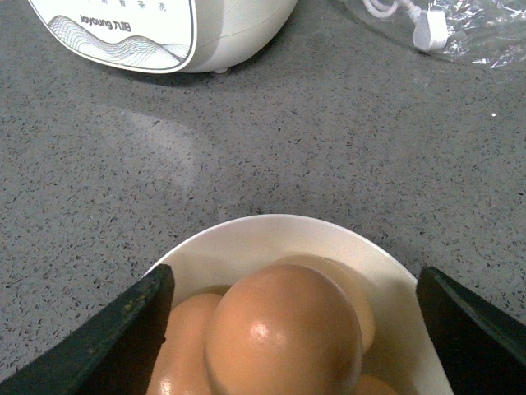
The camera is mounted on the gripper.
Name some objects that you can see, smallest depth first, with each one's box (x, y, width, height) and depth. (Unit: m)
- brown egg: [205, 264, 157, 131]; 0.072 m
- brown egg: [146, 294, 75, 101]; 0.107 m
- brown egg: [275, 255, 101, 99]; 0.123 m
- white Joyoung kitchen appliance: [29, 0, 269, 73]; 0.228 m
- clear plastic bag: [342, 0, 184, 70]; 0.271 m
- white power cable: [362, 0, 87, 52]; 0.282 m

